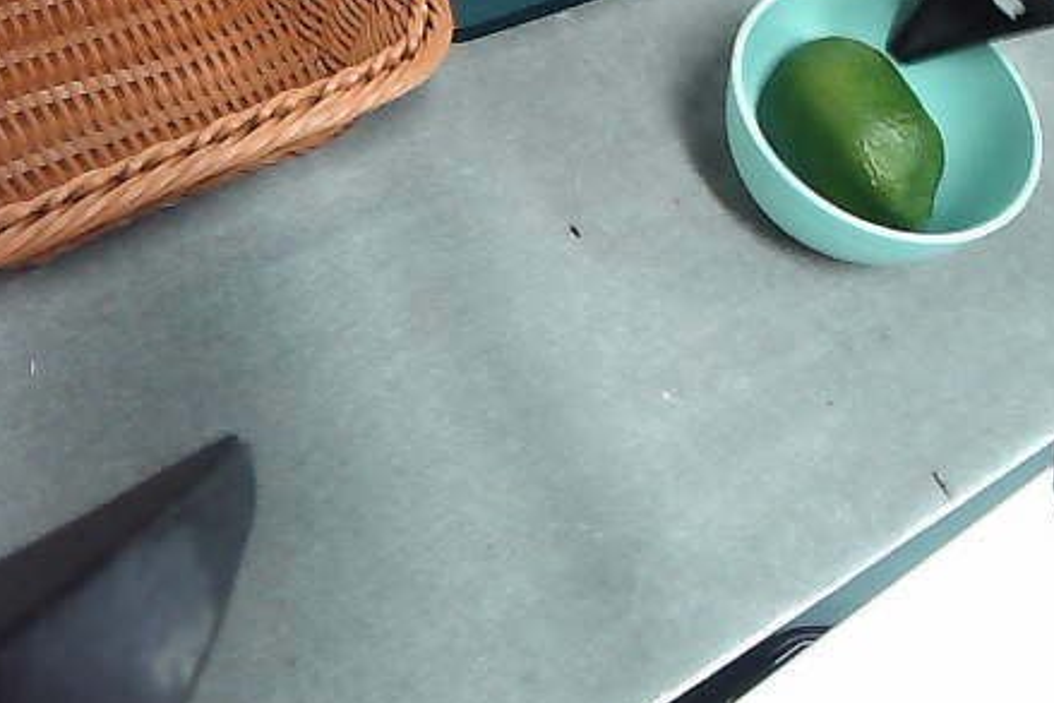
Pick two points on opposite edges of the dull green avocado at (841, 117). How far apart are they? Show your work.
Actual span: about 8.1 cm
Edges: (783, 59), (933, 209)
Span in pixels = sqrt((933 - 783)^2 + (209 - 59)^2) = 212 px
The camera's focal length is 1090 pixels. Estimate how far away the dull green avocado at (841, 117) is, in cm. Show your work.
Distance = focal length * actual span / span in pixels = 1090 * 8.1 / 212 = 41.6 cm
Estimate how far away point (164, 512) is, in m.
0.103
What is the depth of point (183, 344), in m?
0.356
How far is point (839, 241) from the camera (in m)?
0.390
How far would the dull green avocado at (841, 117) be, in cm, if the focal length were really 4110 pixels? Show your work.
Distance = focal length * actual span / span in pixels = 4110 * 8.1 / 212 = 157.0 cm
